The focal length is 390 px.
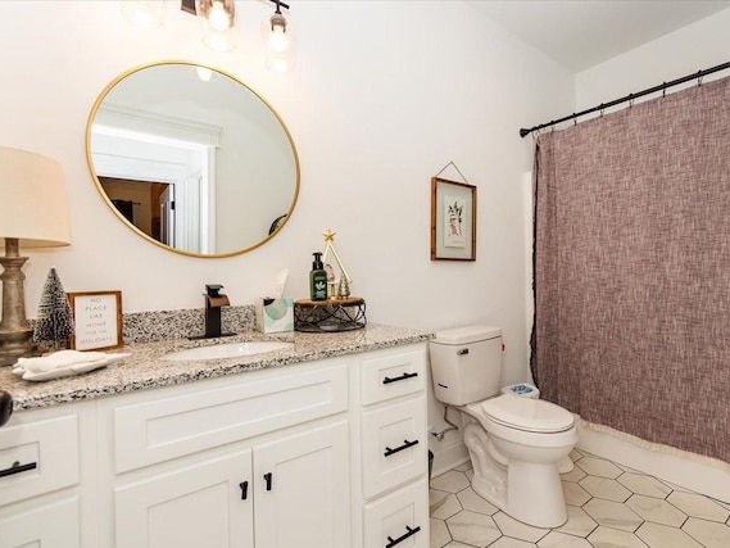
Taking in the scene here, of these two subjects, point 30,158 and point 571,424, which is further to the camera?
point 571,424

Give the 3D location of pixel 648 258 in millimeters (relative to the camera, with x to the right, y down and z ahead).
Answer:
(1510, -82, 1996)

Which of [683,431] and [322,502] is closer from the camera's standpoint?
[322,502]

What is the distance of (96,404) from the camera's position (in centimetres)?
85

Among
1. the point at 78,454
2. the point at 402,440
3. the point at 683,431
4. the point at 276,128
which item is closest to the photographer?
the point at 78,454

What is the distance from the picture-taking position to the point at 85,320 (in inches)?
46.8

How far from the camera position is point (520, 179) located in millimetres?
2590

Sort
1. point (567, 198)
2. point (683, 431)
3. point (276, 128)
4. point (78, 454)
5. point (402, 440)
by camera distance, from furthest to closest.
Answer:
point (567, 198) > point (683, 431) > point (276, 128) > point (402, 440) > point (78, 454)

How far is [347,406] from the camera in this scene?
3.94ft

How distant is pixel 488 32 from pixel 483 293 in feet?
5.25

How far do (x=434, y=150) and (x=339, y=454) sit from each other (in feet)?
5.21

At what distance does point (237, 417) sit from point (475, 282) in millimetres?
1661

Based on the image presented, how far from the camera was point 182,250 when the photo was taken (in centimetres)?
142

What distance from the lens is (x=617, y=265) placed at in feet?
6.95

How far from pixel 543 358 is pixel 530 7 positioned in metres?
2.14

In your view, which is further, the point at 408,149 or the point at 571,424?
the point at 408,149

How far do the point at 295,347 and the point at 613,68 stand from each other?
9.92 ft

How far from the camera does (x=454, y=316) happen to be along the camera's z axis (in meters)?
2.18

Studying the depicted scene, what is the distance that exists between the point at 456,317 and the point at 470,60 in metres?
1.50

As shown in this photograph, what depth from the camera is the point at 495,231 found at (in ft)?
8.01

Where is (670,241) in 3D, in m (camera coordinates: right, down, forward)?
(1.57, -0.17, 1.92)

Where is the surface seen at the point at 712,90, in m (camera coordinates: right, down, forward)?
(1.66, -0.88, 1.78)

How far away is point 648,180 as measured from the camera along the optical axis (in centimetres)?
200
